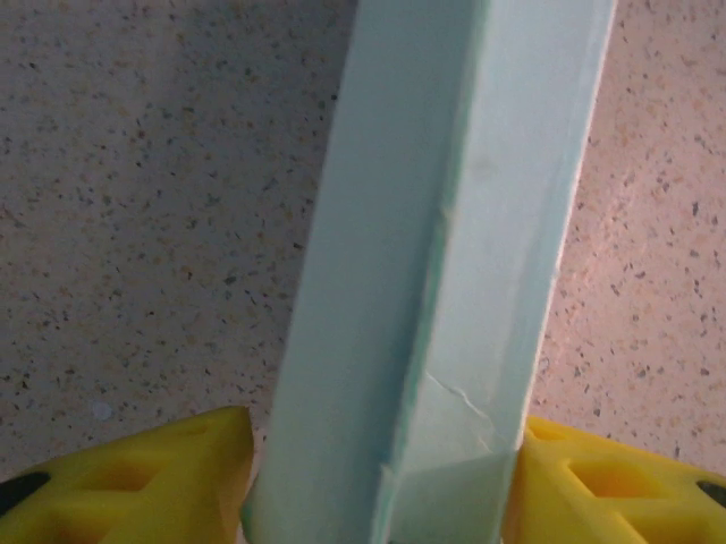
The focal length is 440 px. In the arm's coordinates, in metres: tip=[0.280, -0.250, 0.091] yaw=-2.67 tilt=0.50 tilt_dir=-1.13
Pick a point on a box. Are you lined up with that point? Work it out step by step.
Box: pixel (454, 226)
Going straight down, the gripper lands at: (368, 433)
Error right in the image ≈ 0.012 m
Error up in the image ≈ 0.040 m
Image right, in the arm's axes = (cos(yaw), sin(yaw)) = (cos(-2.67), sin(-2.67)) = (-0.891, -0.454)
Image up, in the arm's axes = (-sin(yaw), cos(yaw)) = (0.454, -0.891)
Move = error right * image right + error up * image up = 0.012 * (-0.891, -0.454) + 0.040 * (0.454, -0.891) = (0.007, -0.041) m
New position = tip + move = (0.280, -0.250) + (0.007, -0.041) = (0.287, -0.291) m
Length of the move = sqrt(0.007^2 + (-0.041)^2) = 0.042 m
Lined up (within 0.02 m)? 0.042 >= 0.02, so no
